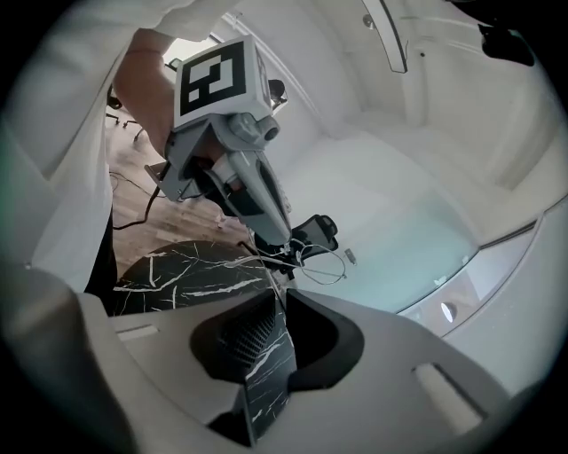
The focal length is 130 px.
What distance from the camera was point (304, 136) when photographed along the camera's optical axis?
2562 millimetres

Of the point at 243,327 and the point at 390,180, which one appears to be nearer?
the point at 243,327

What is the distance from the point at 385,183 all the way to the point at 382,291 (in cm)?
135.2

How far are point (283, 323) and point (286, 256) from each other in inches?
38.70

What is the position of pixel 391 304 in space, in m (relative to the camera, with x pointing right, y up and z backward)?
(1.178, -0.867, -1.085)

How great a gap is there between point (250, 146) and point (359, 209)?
6.121 ft

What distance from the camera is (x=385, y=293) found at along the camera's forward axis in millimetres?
1164

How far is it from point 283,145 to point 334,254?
2.364m

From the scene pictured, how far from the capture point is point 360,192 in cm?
170.2

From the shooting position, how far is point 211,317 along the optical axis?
0.201 feet

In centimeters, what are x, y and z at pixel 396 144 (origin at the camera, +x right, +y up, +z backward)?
(176.0, 124.1, -152.7)

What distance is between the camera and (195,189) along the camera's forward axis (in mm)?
121

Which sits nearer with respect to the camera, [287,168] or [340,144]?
[340,144]

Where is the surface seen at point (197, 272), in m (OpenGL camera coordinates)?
(-0.325, -0.183, -0.444)

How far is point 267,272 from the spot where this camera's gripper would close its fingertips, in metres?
0.680

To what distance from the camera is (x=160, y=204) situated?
3.552 ft

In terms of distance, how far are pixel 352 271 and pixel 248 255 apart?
1331 mm

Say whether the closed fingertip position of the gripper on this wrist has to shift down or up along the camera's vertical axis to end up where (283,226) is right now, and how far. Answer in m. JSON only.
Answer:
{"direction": "up", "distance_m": 0.051}

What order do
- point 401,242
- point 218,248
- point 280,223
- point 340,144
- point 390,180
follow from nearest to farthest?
point 280,223 < point 218,248 < point 401,242 < point 390,180 < point 340,144

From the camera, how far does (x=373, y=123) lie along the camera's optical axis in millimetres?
1893

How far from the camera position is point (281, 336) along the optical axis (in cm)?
51.7

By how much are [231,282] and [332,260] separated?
143.5cm

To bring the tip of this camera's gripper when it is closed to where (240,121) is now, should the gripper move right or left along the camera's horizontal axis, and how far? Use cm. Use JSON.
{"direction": "left", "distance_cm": 2.6}

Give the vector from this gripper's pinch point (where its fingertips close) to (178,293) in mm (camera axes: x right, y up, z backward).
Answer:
(-332, -173, -237)

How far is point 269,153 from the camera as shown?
2676mm

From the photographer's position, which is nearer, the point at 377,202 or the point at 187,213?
the point at 187,213

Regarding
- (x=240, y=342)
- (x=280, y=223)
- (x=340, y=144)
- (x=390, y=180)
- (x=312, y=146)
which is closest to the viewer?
(x=240, y=342)
